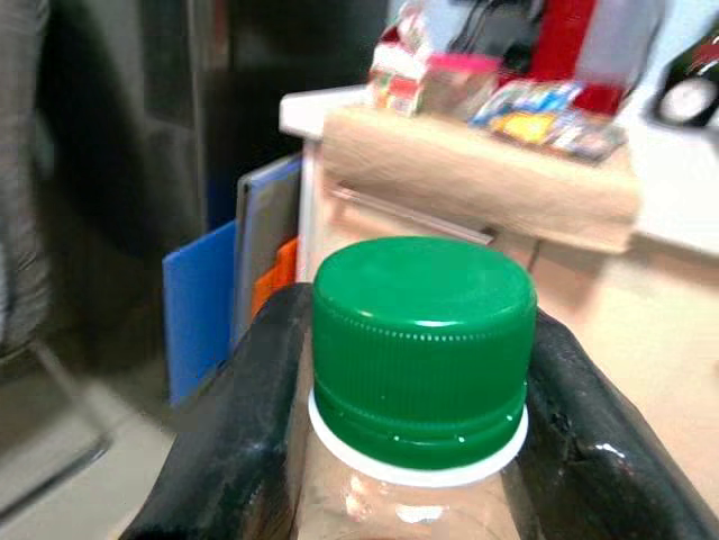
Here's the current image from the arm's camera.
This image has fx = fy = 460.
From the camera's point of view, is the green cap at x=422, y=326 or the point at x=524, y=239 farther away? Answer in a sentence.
Between the point at x=524, y=239 and the green cap at x=422, y=326, the more distant from the lens is the point at x=524, y=239.

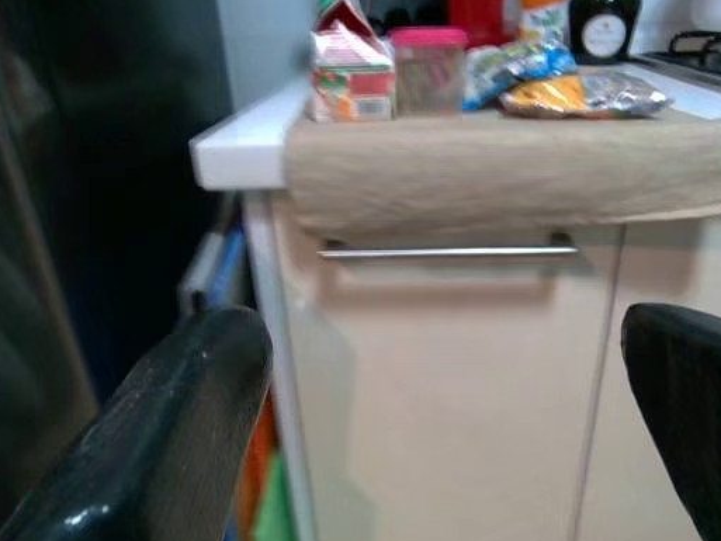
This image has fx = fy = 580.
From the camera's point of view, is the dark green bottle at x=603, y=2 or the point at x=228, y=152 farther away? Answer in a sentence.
Between the point at x=228, y=152 and the dark green bottle at x=603, y=2, the more distant from the lens is the dark green bottle at x=603, y=2.

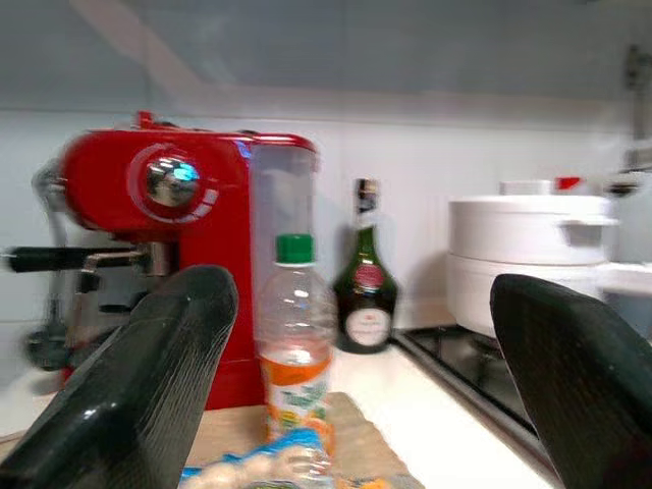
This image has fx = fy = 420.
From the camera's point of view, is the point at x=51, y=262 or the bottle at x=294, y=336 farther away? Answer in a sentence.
Between the bottle at x=294, y=336 and the point at x=51, y=262, the more distant from the lens is the point at x=51, y=262.

